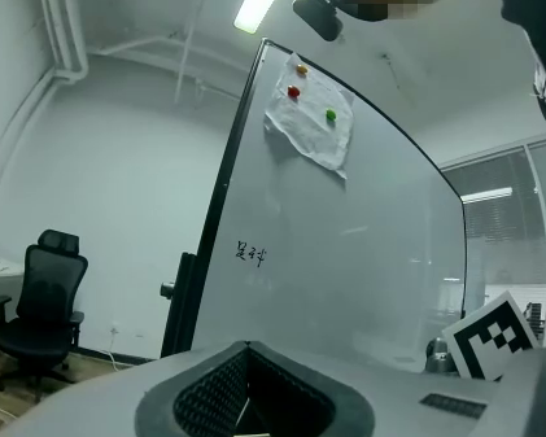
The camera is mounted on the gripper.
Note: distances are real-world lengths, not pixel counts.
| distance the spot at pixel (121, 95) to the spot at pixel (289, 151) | 100.8 inches |
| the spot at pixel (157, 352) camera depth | 57.2 inches |
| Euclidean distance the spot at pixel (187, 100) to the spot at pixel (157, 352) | 112.5 inches |
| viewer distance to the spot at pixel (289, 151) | 14.4 inches |
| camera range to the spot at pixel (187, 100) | 82.8 inches |
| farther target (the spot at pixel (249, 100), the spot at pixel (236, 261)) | The spot at pixel (249, 100) |
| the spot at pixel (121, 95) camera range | 67.3 inches |
